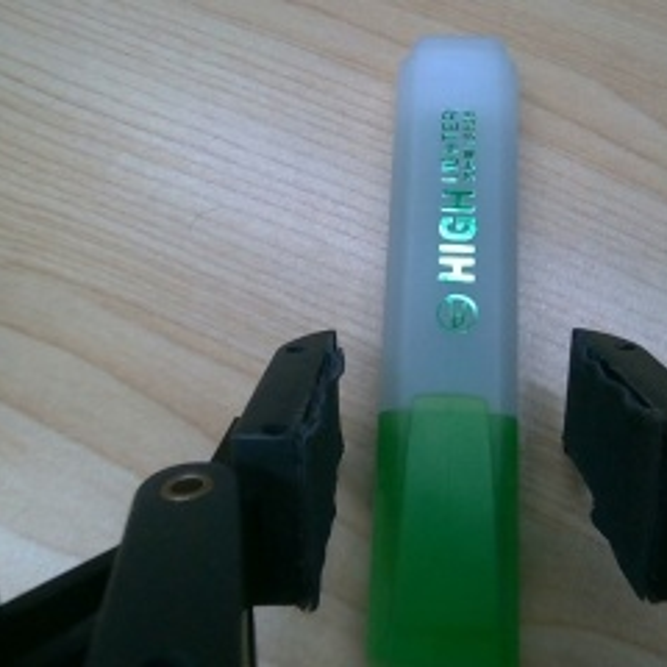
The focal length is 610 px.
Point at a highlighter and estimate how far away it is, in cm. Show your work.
Location: (448, 346)
Edge pixels: (384, 352), (515, 352)
Apparent size = 515 - 384 = 131 px
Real size ~ 2.3 cm
Depth = focal length * real size / apparent size = 610 * 2.3 / 131 = 10.7 cm
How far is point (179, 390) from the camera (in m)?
0.117
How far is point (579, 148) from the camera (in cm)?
13.3
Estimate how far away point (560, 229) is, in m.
0.127
